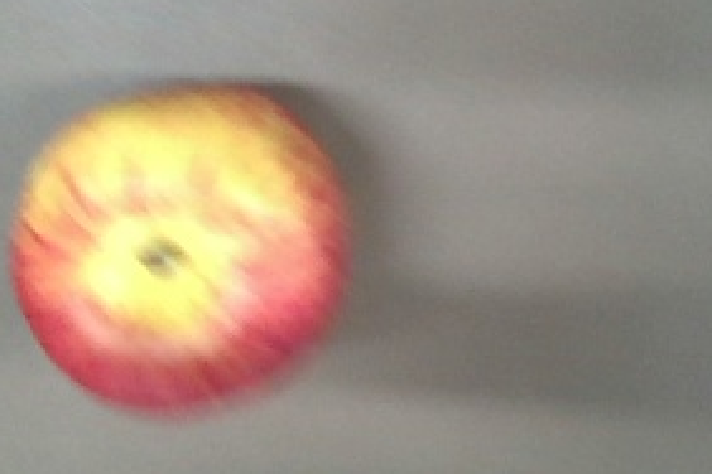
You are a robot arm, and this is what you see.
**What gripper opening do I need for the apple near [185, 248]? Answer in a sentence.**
Edge to edge, the apple near [185, 248] spans 2.8 inches.

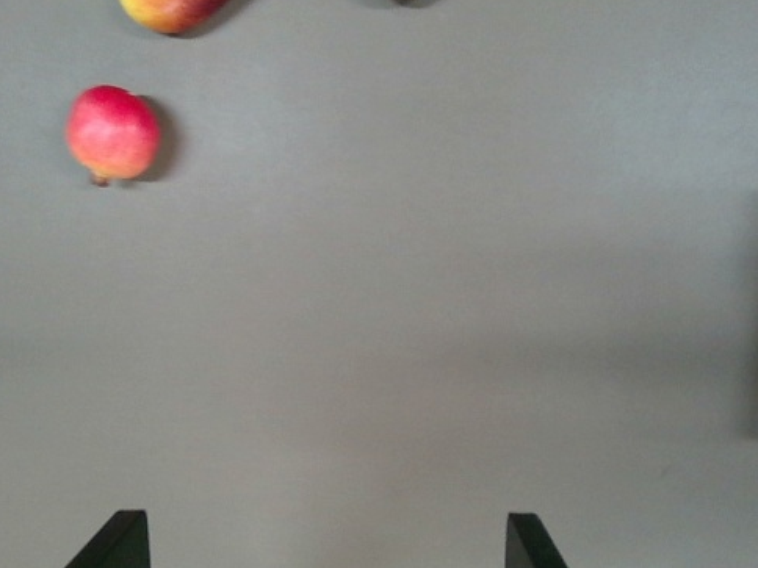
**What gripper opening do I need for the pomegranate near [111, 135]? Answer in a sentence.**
Edge to edge, the pomegranate near [111, 135] spans 3.1 inches.

